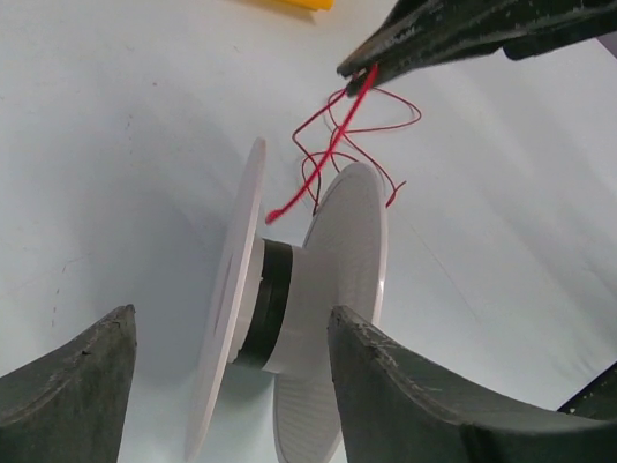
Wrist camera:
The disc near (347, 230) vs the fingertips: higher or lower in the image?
Higher.
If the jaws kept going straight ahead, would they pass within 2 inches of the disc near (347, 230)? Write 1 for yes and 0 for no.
0
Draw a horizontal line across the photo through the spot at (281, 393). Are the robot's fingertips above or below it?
Above.
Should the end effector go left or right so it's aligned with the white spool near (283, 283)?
Right.
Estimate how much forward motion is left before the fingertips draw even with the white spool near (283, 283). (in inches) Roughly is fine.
3 inches.
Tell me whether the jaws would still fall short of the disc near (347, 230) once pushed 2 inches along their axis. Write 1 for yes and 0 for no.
1
